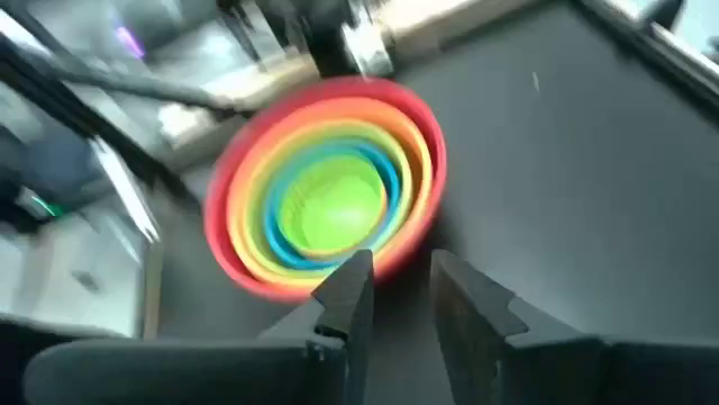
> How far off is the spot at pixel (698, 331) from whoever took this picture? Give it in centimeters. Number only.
30.3
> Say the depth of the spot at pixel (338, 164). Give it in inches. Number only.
17.5
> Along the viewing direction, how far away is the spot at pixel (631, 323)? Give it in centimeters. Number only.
32.1
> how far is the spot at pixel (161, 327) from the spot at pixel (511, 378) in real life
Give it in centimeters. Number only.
53.3
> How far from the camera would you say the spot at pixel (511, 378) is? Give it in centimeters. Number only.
5.7
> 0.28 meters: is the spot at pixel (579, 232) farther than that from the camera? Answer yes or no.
yes
